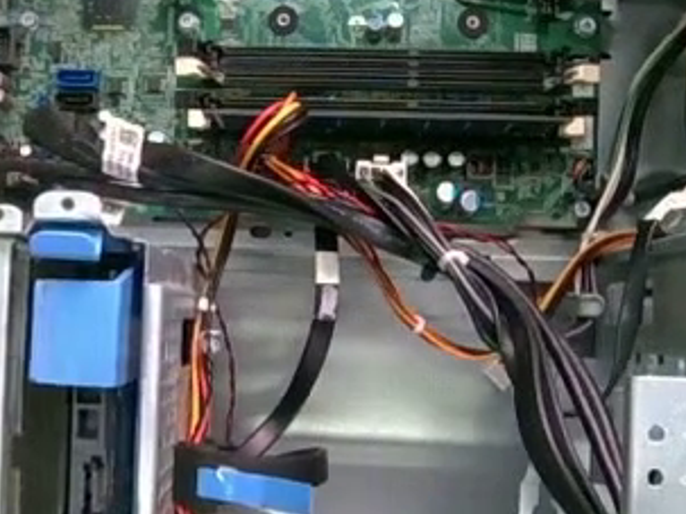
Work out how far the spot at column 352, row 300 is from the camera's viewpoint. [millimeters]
about 375 mm
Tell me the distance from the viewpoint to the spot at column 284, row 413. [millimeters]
about 328 mm
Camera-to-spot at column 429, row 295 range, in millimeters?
about 373 mm
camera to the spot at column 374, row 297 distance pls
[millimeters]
about 375 mm
